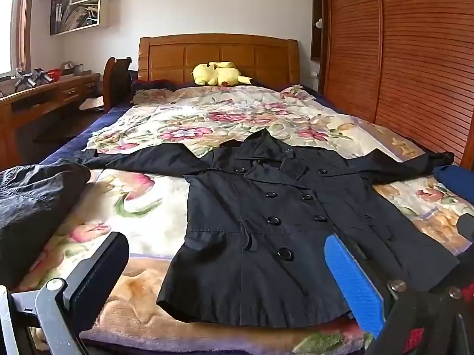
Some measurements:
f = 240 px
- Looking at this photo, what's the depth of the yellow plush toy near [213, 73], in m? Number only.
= 1.717
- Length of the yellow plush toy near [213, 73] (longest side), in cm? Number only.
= 36.5
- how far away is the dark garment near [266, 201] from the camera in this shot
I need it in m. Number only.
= 0.462
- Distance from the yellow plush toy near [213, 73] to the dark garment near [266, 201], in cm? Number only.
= 149.6
